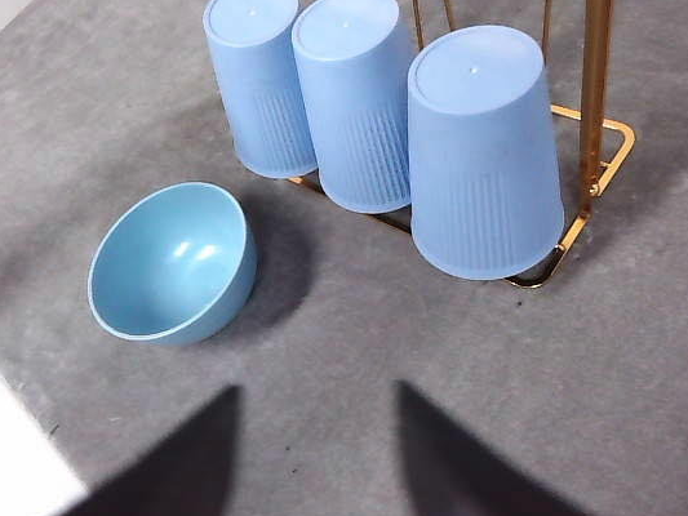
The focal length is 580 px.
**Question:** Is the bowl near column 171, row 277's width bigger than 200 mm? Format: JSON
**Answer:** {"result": false}

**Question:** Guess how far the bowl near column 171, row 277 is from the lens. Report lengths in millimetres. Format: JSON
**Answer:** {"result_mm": 437}

